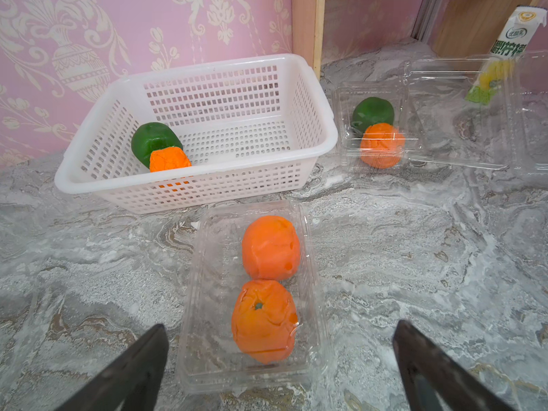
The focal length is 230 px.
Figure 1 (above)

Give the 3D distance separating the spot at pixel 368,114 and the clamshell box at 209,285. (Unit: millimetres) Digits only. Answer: 353
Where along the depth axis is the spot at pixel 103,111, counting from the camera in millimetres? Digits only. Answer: 372
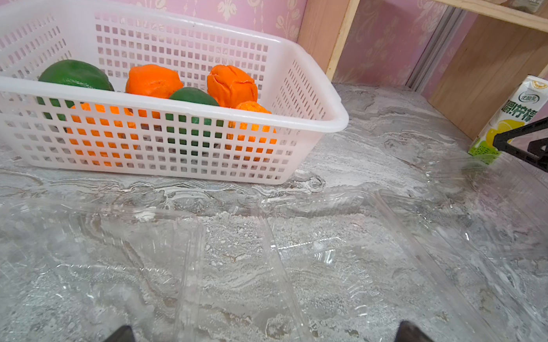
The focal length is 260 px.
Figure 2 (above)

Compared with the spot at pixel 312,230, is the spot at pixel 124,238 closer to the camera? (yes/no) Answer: yes
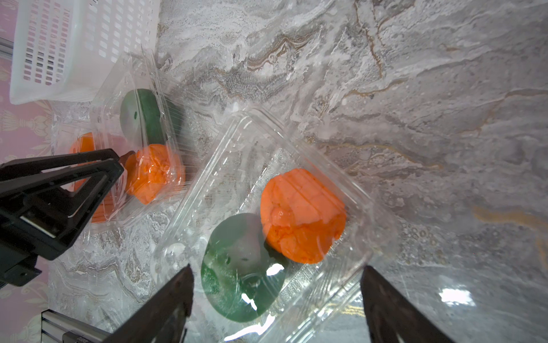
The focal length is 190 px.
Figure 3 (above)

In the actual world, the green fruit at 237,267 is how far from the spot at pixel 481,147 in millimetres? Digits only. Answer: 180
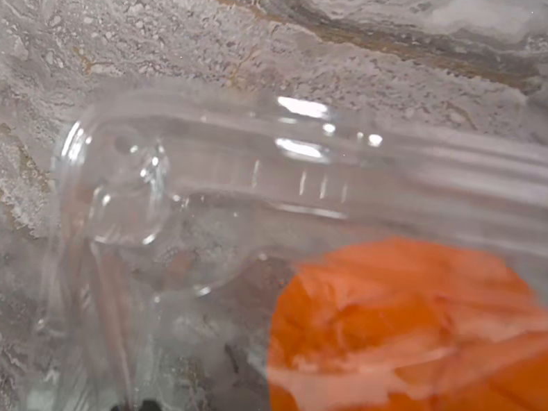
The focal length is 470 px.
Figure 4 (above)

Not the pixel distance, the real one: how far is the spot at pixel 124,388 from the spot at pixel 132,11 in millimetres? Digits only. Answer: 152
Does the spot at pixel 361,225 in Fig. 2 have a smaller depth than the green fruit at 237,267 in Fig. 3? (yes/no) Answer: no
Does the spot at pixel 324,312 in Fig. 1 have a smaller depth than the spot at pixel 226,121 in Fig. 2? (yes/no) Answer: no
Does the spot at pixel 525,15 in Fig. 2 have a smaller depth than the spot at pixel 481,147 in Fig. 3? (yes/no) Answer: no
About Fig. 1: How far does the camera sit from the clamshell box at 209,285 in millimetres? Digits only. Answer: 301
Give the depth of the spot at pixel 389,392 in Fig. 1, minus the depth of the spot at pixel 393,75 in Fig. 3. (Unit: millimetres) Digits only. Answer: 73
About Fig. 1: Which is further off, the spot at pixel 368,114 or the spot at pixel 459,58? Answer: spot at pixel 459,58
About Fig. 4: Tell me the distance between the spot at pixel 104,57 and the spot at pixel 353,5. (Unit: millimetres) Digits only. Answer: 107
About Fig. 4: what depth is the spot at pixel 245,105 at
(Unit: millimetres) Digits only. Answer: 200
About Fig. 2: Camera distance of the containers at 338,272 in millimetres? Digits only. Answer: 255
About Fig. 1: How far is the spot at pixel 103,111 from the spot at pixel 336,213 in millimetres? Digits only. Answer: 394
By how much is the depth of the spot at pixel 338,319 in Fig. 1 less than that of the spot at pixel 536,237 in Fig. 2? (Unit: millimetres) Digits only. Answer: 111
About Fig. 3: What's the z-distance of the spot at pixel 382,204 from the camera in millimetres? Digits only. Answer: 149
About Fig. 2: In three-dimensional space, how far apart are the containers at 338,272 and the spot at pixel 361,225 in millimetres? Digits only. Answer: 76
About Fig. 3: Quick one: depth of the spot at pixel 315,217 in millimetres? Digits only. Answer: 130
